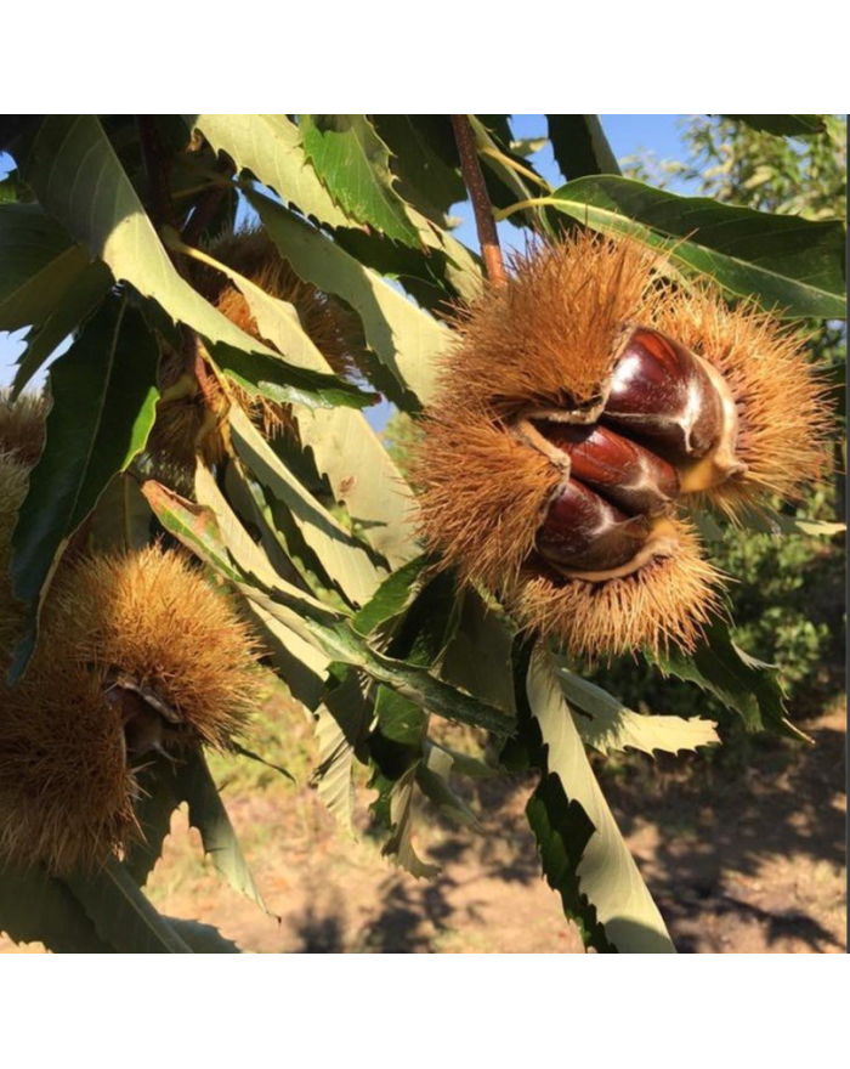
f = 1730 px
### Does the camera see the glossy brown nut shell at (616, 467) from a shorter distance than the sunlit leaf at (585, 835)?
yes

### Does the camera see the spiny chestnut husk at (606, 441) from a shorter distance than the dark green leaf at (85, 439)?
yes

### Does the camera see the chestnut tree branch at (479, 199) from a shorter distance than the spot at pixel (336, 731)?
yes

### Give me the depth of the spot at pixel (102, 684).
42.0 cm

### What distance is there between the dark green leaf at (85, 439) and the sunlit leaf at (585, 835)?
16.4 cm

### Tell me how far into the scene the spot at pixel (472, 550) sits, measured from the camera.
37.1 cm

